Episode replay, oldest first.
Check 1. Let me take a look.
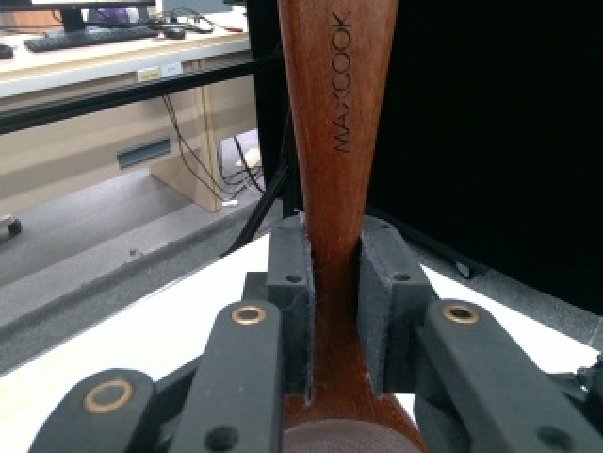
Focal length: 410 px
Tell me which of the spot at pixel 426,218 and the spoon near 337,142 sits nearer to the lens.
The spoon near 337,142 is in front.

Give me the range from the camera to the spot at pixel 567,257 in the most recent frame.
The spot at pixel 567,257 in the most recent frame sits about 1.24 m away.

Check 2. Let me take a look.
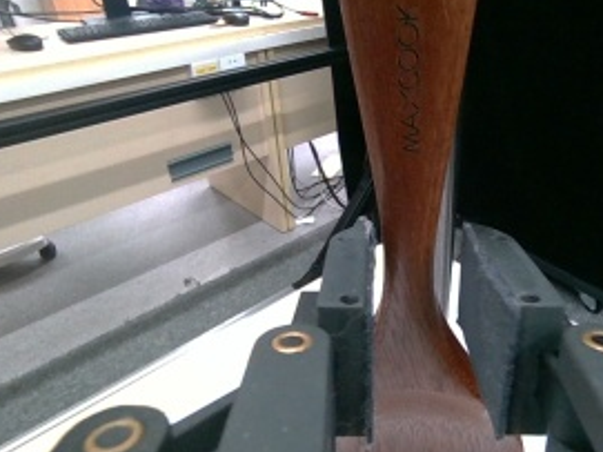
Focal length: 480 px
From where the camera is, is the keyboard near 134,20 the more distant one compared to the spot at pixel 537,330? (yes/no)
Yes

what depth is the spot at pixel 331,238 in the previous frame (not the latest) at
Somewhere near 0.09 m.

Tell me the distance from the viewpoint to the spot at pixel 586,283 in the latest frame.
Approximately 1.33 m.

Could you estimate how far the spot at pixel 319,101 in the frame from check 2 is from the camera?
Approximately 1.70 m.

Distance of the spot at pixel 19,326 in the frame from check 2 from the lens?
1.52 m, roughly.

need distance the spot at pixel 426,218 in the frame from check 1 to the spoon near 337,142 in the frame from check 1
1.54 m or so.

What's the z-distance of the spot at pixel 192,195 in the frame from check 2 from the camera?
Depth: 2.11 m.

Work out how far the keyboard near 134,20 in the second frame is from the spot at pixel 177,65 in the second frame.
roughly 0.35 m

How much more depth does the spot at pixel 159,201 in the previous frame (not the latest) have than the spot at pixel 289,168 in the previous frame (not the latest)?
Approximately 0.37 m.

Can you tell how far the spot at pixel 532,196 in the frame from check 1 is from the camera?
1.23 m.

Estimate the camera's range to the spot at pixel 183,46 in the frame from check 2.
Looks like 1.35 m.

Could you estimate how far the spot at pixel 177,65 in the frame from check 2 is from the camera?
Depth: 1.31 m.

